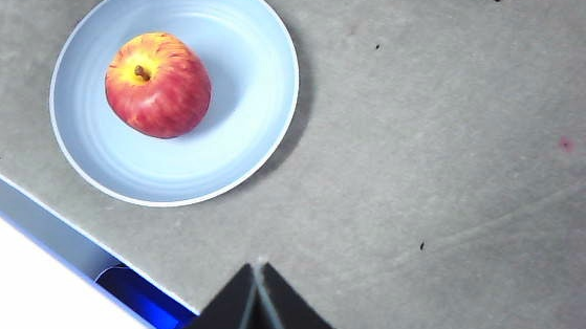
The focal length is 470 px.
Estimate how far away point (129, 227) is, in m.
0.368
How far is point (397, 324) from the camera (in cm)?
33.2
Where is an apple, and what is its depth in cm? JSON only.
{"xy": [156, 85], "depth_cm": 32.3}
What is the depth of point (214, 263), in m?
0.355
